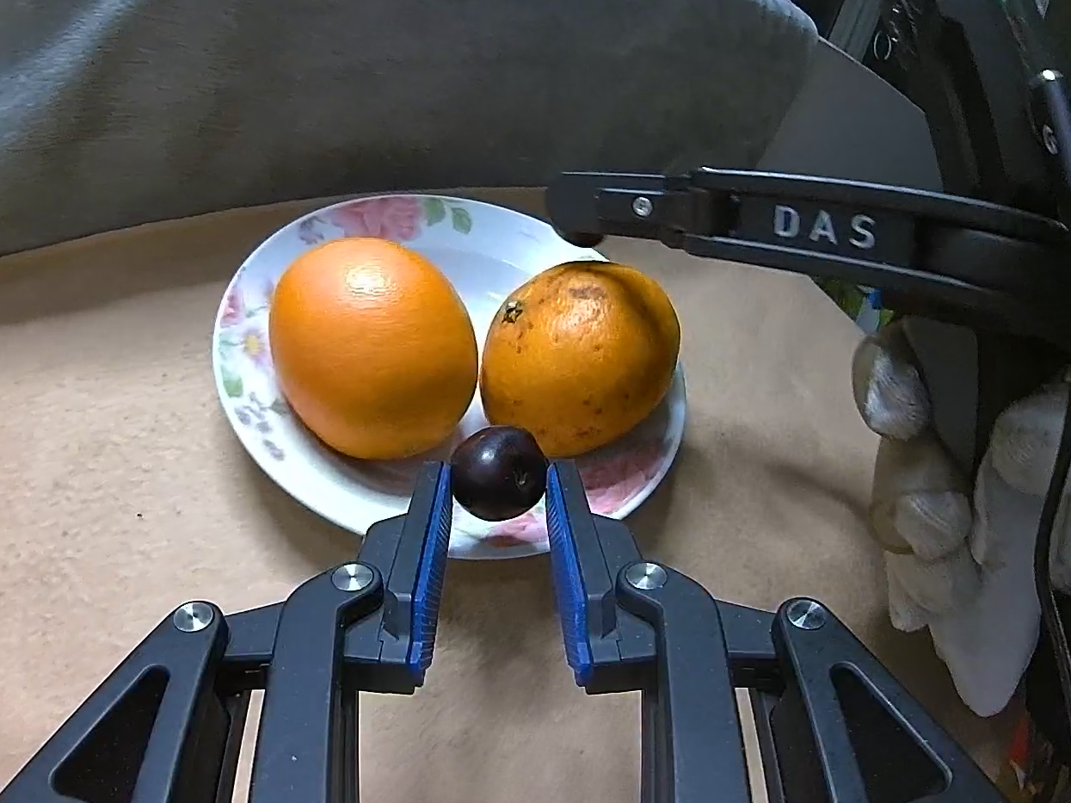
### To move the view from the duller speckled orange @ (579, 356) over to the smooth bright orange @ (372, 348), should the frame pan left or right?
Left.

### As a shutter curtain closes across the frame starting from the right, which is hidden last, the duller speckled orange @ (579, 356) or the smooth bright orange @ (372, 348)?
The smooth bright orange.

